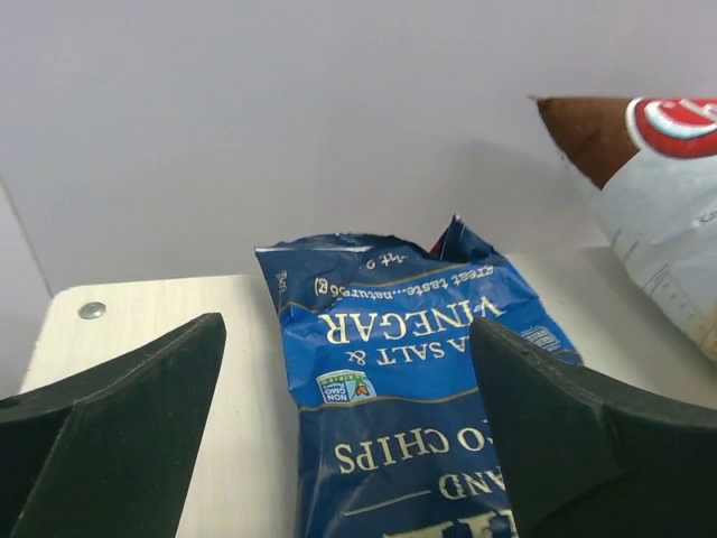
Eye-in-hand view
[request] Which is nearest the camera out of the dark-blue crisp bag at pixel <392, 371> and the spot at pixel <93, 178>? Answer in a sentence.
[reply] Pretty sure it's the dark-blue crisp bag at pixel <392, 371>.
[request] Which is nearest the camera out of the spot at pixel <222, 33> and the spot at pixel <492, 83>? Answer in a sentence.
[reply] Pretty sure it's the spot at pixel <222, 33>.
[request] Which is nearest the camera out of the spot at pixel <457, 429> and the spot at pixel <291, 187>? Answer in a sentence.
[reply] Pretty sure it's the spot at pixel <457, 429>.
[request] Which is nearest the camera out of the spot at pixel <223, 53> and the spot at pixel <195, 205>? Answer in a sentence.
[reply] Pretty sure it's the spot at pixel <223, 53>.
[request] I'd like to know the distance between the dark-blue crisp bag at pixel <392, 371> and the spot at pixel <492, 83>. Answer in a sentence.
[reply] The distance is about 20.3 centimeters.
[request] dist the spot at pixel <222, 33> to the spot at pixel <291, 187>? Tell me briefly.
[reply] About 9.9 centimeters, straight-line.
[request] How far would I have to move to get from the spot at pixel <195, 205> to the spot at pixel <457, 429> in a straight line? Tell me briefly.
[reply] roughly 21.5 centimeters
